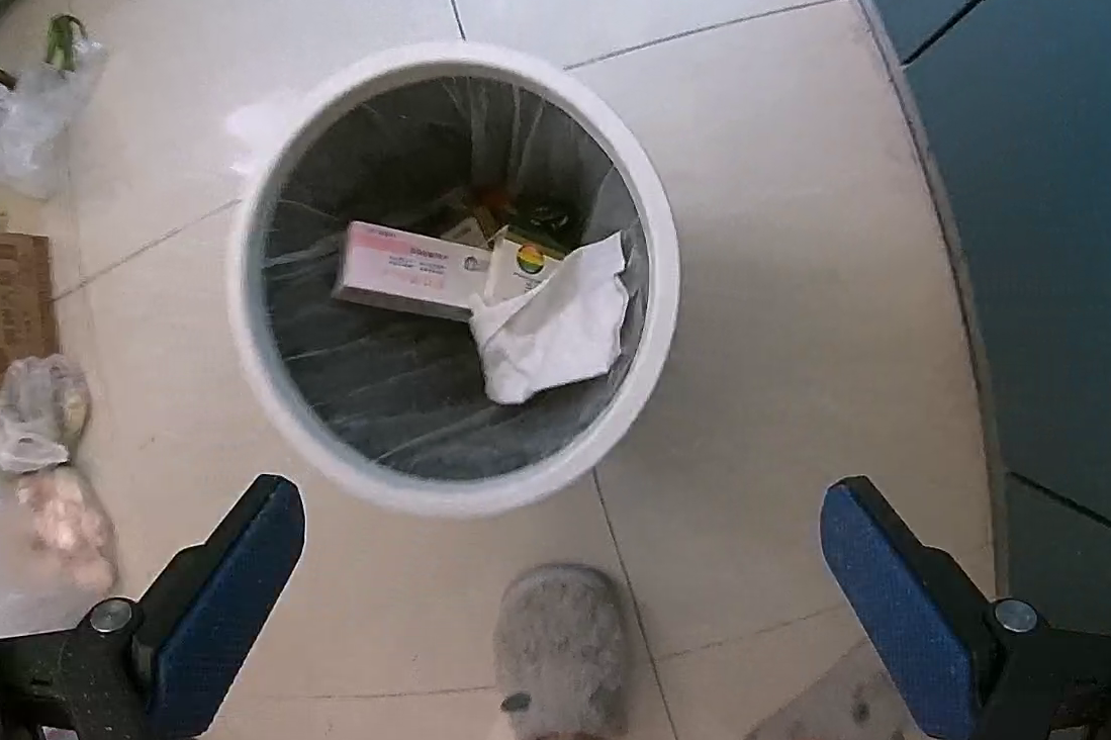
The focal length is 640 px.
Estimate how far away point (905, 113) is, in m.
0.48
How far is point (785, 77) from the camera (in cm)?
49.5
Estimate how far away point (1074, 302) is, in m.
0.28
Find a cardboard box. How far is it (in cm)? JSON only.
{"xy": [388, 267], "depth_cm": 37.6}
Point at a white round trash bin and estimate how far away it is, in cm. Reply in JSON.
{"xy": [376, 394], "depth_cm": 36.9}
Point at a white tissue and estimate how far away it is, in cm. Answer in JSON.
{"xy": [556, 335], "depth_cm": 36.5}
